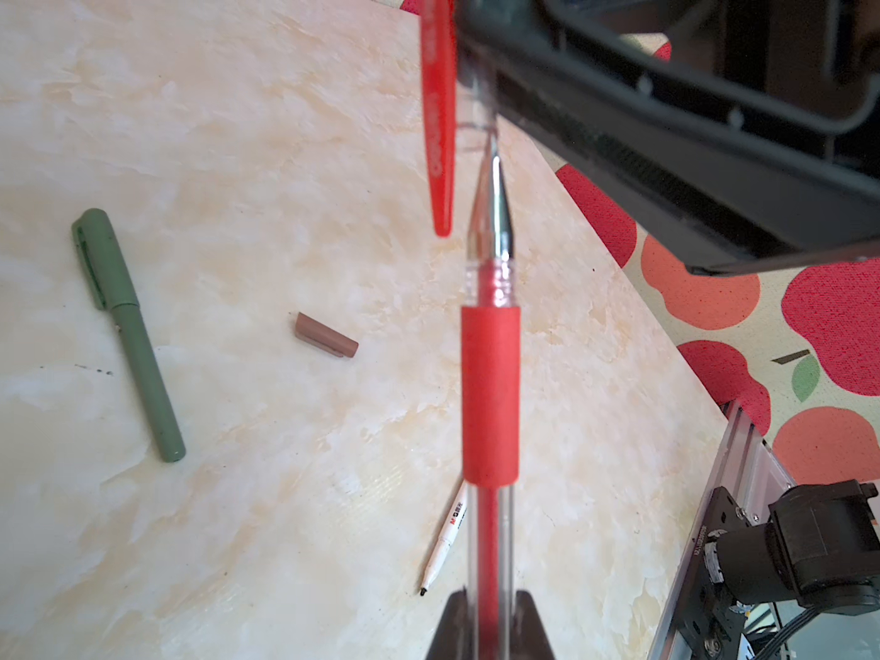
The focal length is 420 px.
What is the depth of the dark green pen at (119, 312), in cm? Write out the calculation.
Actual size ≈ 13.7 cm
Opposite edges: (85, 212), (172, 461)
Size in the image = √((172 - 85)² + (461 - 212)²) = 264 px
Depth = focal length × actual size / size in the image = 420 × 13.7 / 264 = 21.8 cm
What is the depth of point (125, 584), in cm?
18.0
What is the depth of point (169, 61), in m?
0.32
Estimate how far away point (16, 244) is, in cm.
21.1
